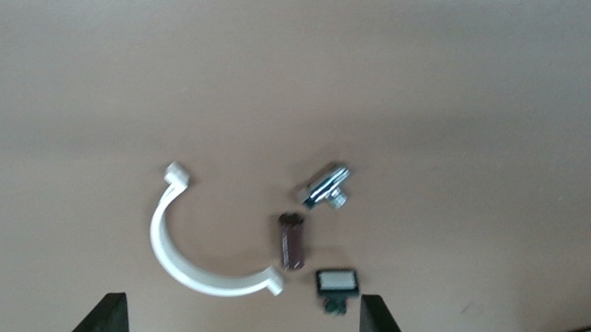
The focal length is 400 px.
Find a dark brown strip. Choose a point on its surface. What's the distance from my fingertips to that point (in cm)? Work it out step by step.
Where the fingertips would meet: at (243, 316), depth: about 16.4 cm
Dark brown strip: at (291, 241), depth: about 43.0 cm
Ahead = object depth - fingertip depth = 43.0 - 16.4 = 26.6 cm
Right of the fingertips: about 3.5 cm
Down from the fingertips: about 1.9 cm
Straight-line distance = sqrt(ahead^2 + right^2 + down^2) = sqrt(26.6^2 + 3.5^2 + 1.9^2) = 26.9 cm
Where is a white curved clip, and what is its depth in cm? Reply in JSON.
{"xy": [177, 267], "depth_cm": 46.7}
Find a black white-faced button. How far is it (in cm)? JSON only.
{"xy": [338, 283], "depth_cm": 45.7}
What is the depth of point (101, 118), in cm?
40.8
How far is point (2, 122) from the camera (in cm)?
41.3
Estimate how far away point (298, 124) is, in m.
0.41
